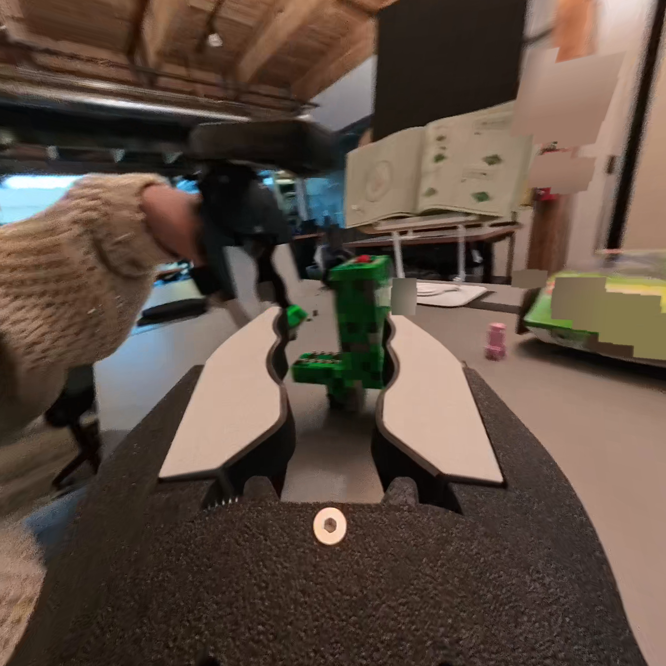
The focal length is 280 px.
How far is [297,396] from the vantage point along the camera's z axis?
317 mm

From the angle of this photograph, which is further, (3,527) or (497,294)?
(497,294)

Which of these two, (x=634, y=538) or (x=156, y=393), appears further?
(x=156, y=393)

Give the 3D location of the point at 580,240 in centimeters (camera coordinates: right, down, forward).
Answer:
(263.5, -98.6, 297.0)

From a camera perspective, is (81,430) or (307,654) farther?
(81,430)

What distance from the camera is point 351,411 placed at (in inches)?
11.00

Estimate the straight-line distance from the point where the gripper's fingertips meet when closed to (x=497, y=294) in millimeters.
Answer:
564

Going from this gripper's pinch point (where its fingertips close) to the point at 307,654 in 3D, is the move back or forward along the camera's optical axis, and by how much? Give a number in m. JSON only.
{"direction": "back", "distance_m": 0.106}

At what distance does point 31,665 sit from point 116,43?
19.375ft

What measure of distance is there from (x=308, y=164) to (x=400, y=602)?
203mm

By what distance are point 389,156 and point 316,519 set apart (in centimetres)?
70.2

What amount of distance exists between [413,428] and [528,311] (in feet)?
1.211

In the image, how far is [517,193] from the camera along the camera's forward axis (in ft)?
1.569

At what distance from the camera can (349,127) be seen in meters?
4.678

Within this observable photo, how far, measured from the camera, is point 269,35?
354.9cm

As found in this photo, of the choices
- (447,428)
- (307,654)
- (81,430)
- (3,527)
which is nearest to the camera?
(307,654)

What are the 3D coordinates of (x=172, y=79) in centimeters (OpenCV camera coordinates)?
(-242.1, -381.0, 420.7)

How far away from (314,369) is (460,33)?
27.37 inches

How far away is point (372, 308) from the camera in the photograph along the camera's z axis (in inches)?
7.94

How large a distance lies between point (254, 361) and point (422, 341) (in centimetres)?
6.0

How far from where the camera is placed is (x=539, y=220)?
6.953ft

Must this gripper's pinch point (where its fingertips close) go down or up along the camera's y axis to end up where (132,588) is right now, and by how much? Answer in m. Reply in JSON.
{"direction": "down", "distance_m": 0.048}

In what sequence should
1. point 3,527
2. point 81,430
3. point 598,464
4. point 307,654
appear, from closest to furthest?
1. point 307,654
2. point 598,464
3. point 3,527
4. point 81,430

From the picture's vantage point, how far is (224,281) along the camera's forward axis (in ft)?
0.688

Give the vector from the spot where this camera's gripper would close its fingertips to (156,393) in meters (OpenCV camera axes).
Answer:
(-0.232, 0.088, 0.223)

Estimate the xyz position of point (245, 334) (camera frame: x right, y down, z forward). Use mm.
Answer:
(-33, 1, 106)

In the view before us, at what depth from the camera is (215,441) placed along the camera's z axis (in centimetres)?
6.8
